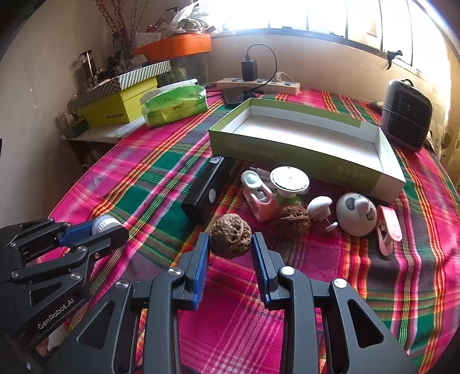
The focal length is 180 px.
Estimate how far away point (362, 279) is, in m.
0.100
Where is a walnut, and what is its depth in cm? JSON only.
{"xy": [230, 234], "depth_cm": 10.6}
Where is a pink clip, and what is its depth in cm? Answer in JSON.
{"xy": [261, 199], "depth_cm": 14.9}
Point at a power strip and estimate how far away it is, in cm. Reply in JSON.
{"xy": [280, 87], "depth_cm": 41.4}
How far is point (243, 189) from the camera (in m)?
0.182
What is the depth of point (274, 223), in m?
0.149
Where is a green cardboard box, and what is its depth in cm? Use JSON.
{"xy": [341, 150], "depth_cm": 21.5}
